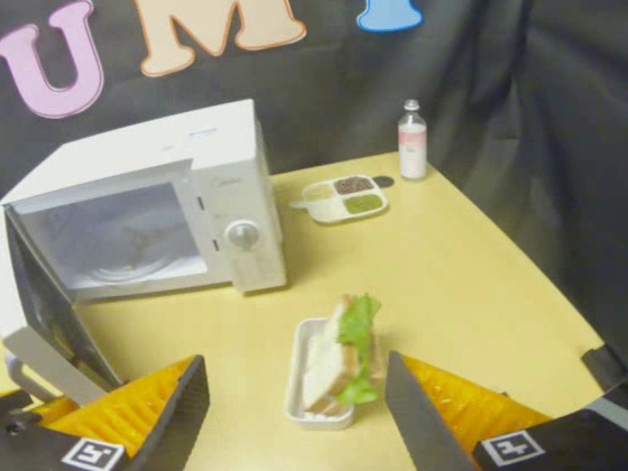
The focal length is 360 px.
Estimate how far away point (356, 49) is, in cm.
71.8
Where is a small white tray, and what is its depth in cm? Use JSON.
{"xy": [294, 385], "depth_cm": 37.0}
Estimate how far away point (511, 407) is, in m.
0.083
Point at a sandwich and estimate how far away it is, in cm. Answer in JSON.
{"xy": [341, 350], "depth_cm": 30.6}
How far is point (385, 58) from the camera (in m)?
0.738
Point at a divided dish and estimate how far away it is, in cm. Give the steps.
Position in the image: (339, 197)
Opposite edges: (298, 208), (383, 191)
Size in the image = √((383 - 298)² + (208 - 191)²) = 87 px
True size ≈ 18.0 cm
Distance from the camera = focal length · true size / size in the image = 360 · 18.0 / 87 = 74.5 cm
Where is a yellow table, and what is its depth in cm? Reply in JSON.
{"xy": [471, 295], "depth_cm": 46.3}
